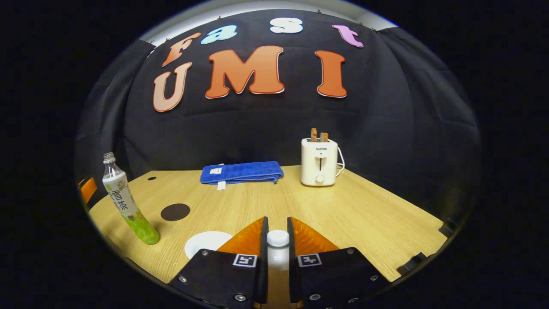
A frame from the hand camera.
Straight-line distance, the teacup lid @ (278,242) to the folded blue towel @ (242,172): 522 millimeters.
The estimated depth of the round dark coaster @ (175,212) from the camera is 285 millimeters.
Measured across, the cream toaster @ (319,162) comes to 125 millimeters.
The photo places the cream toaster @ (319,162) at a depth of 441 millimeters.
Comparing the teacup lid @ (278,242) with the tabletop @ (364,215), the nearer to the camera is the teacup lid.
